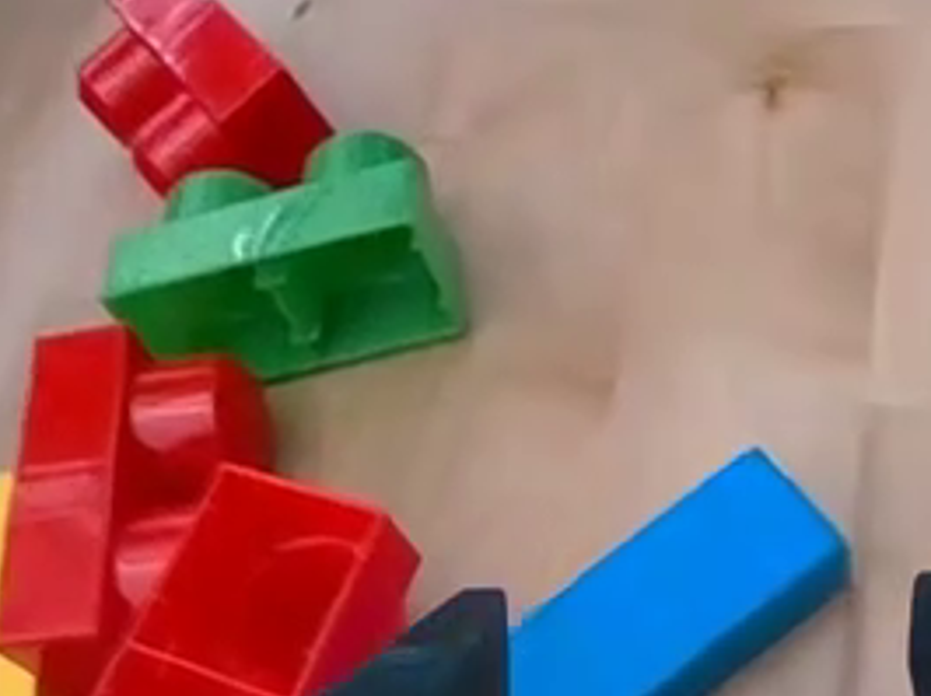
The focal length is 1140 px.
[INFO] the green brick at (302, 281) breadth: 38 millimeters.
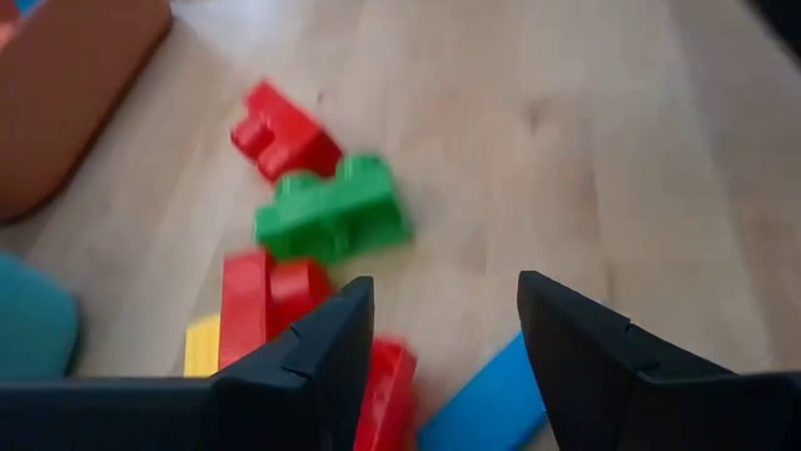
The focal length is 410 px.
[INFO] the green block at (332, 218) breadth: 42 millimeters.
